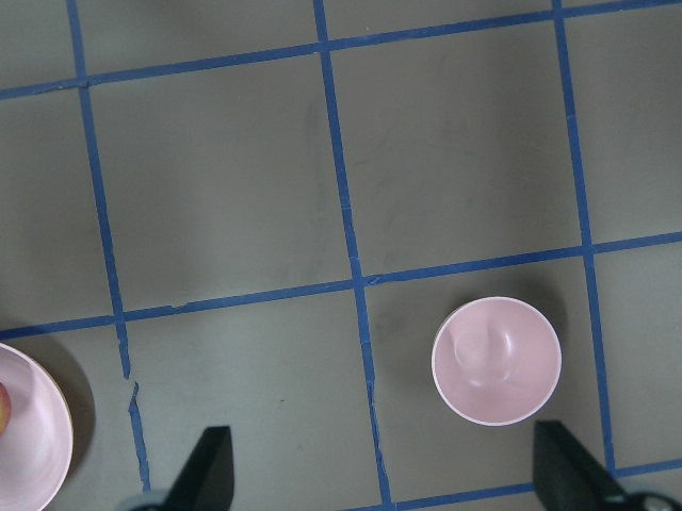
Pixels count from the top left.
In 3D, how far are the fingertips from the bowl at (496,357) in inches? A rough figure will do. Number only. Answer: 15
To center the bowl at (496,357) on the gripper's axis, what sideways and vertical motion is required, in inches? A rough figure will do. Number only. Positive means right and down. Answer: 6, 3
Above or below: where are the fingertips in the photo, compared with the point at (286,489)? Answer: above
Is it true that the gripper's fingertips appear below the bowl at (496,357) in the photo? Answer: yes
